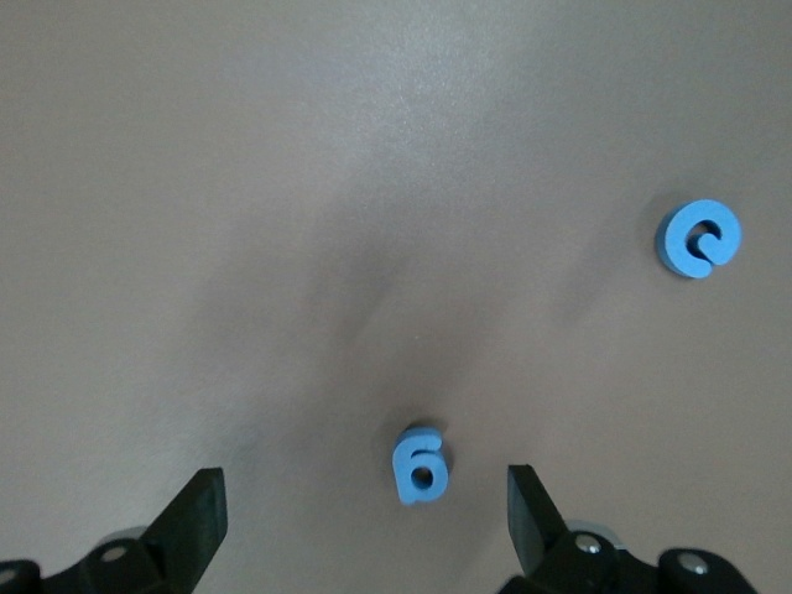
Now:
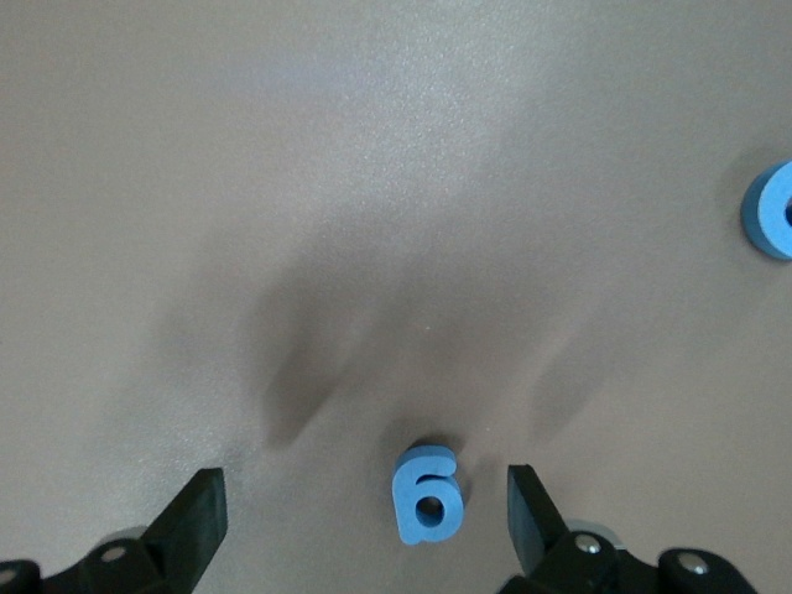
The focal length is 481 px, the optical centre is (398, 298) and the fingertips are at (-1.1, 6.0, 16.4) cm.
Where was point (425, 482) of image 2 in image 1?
[418, 455]
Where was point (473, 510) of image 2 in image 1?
[455, 476]
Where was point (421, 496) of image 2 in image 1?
[415, 467]
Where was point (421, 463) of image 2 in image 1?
[414, 441]
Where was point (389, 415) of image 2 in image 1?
[387, 403]
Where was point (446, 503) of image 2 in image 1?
[434, 471]
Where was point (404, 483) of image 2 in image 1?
[401, 457]
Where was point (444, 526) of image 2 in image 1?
[434, 489]
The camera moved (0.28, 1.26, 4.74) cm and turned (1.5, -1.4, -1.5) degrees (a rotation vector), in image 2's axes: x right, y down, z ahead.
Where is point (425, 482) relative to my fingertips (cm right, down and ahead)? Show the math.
Match in image 1: (418, 455)
Lens distortion: small
With the camera's turn undone = (418, 455) rotated by (-1.5, 1.4, 1.5) degrees = (426, 470)
Disparity in y = 470 - 482 = -12 px
Pixels from centre = 470 - 298 = 172 px
Depth = (focal length × move down - pixels from centre × move ahead) / disparity = (481 × 1.26 - 172 × 4.74) / (-12) = (606.06 - 815.28) / (-12) = -209.22 / (-12) = 17.4 cm
Right of the camera = (x - centre x) × depth / focal length = (425 - 398) × 17.4 / 481 = 1.0 cm
Down from the camera = (y - centre y) × depth / focal length = (482 - 298) × 17.4 / 481 = 6.7 cm
Offset = (right, down, depth) - fingertips = (1.0, 6.7, 17.4) - (-1.1, 6.0, 16.4) = (2.1, 0.7, 1.0) cm
Is that point where the fingertips would close? maybe
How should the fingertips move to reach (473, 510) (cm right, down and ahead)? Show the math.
Match in image 1: (455, 476)
Lens distortion: small
With the camera's turn undone = (455, 476) rotated by (-1.5, 1.4, 1.5) degrees = (463, 493)
Disparity in y = 493 - 510 = -17 px
Pixels from centre = 493 - 298 = 195 px
Depth = (focal length × move down - pixels from centre × move ahead) / disparity = (481 × 1.26 - 195 × 4.74) / (-17) = (606.06 - 924.3) / (-17) = -318.24 / (-17) = 18.7 cm
Right of the camera = (x - centre x) × depth / focal length = (473 - 398) × 18.7 / 481 = 2.9 cm
Down from the camera = (y - centre y) × depth / focal length = (510 - 298) × 18.7 / 481 = 8.2 cm
Offset = (right, down, depth) - fingertips = (2.9, 8.2, 18.7) - (-1.1, 6.0, 16.4) = (4.0, 2.2, 2.3) cm
Is that point where the fingertips would close? no
